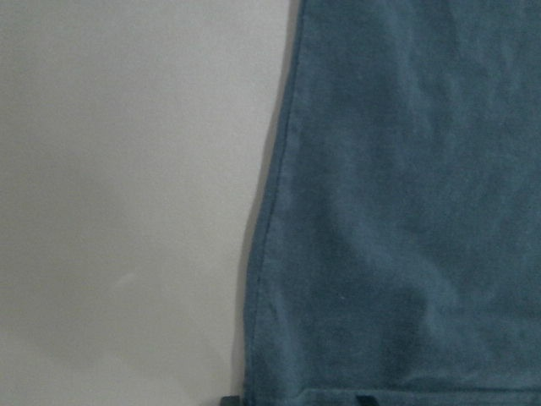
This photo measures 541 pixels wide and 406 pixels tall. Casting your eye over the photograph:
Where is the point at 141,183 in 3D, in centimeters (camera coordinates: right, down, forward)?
(-4.7, -0.8, 14.3)

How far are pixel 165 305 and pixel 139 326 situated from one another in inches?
0.45

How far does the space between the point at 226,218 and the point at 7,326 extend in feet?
0.28

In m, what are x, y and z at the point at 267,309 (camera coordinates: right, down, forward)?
(-0.001, 0.040, 0.152)

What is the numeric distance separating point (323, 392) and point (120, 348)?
80mm

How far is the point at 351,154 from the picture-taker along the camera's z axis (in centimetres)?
15.6

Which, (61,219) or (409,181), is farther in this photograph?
(409,181)

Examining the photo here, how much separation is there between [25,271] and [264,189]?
0.09m

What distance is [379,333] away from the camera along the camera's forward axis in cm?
16.0

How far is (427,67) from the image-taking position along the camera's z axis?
16.1cm

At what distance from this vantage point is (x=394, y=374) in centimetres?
16.2

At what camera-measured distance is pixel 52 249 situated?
138 mm

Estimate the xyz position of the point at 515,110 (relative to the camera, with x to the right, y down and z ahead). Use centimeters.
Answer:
(10.6, -4.1, 17.0)

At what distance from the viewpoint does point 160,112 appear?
0.14 meters

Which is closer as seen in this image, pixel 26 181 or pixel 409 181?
pixel 26 181

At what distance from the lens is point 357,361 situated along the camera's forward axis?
159 millimetres

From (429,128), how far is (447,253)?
53 millimetres

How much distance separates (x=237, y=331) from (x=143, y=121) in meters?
0.09

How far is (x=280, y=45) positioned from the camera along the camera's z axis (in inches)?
5.90

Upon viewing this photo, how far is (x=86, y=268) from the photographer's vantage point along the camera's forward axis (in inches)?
5.52
